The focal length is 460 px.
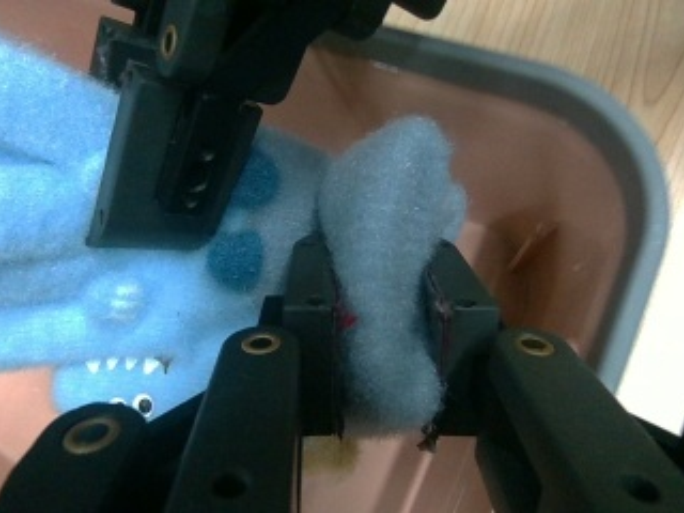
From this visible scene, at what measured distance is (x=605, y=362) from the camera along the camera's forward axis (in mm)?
92

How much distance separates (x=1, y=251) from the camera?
8.9cm

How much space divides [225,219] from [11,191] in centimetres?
4.0

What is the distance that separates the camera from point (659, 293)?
0.171 meters

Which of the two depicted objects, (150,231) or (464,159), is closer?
(150,231)

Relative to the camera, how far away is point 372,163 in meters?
0.090

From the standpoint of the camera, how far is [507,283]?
17.8cm

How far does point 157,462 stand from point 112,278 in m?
0.058

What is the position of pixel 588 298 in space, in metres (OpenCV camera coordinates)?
(0.060, 0.010, 0.114)

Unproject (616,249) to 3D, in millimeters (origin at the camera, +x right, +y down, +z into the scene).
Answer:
(62, -2, 107)

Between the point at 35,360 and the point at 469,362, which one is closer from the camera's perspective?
the point at 469,362

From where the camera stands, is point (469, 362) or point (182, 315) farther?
point (182, 315)

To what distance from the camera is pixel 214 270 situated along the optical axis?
3.76 inches

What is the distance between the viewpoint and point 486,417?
0.073 metres

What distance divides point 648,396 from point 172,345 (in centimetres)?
15.8

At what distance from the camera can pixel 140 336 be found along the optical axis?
11.0 cm

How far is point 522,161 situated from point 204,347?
0.102 metres

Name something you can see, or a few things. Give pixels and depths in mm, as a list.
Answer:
- fuzzy light-blue plush toy (11, 214): 86 mm
- pink bin (561, 174): 127 mm
